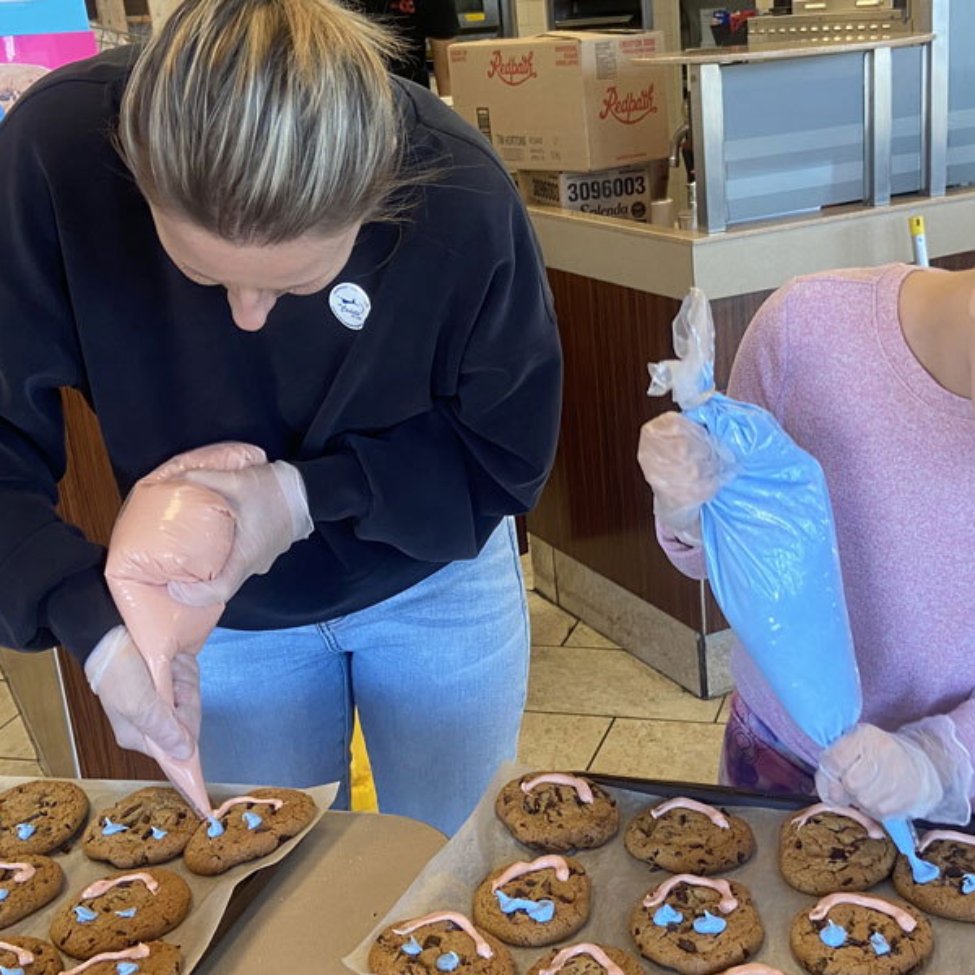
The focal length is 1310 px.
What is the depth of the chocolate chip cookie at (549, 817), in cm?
116.8
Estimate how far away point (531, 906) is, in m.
1.090
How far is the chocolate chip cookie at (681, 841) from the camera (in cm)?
113.6
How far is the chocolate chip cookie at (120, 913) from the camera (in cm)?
109.5
